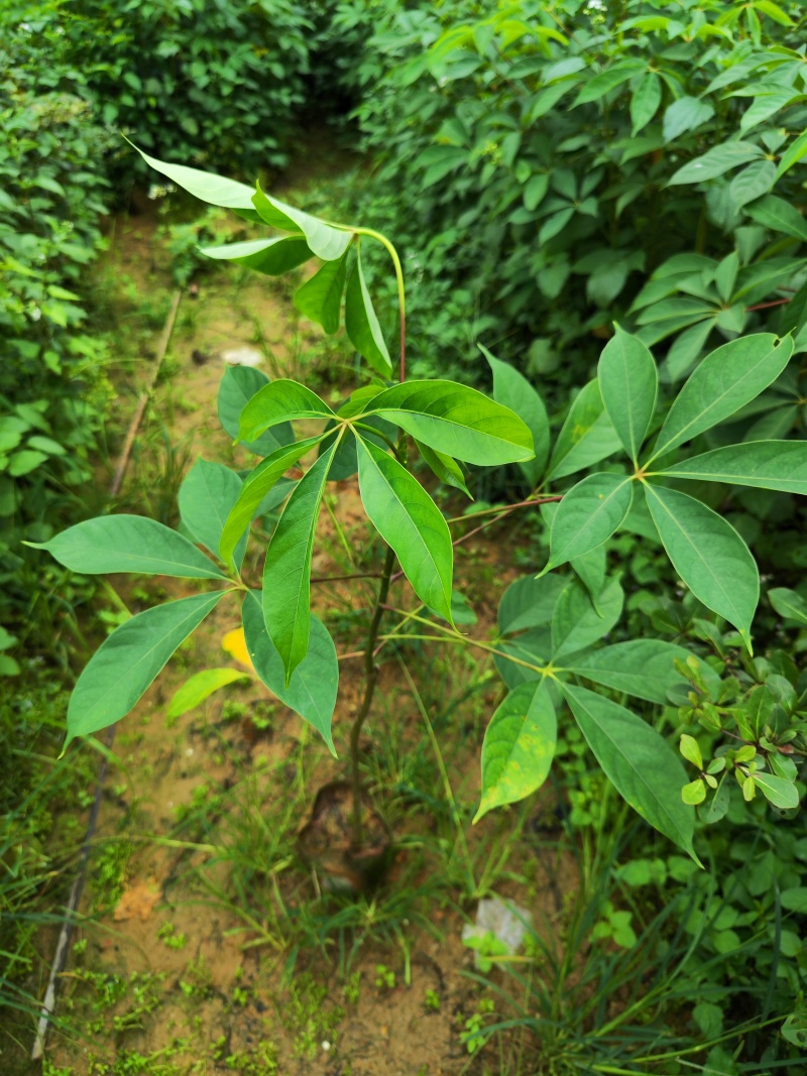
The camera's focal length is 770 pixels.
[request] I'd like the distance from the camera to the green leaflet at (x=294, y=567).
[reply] 37.9cm.
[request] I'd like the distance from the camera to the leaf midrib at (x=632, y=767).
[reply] 44.8cm.
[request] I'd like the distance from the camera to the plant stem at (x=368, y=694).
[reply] 59.2cm.
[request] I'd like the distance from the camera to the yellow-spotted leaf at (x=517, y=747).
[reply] 45.2cm.
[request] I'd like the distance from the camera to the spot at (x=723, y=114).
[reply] 77.8cm.
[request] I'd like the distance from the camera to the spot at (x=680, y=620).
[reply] 58.4cm.
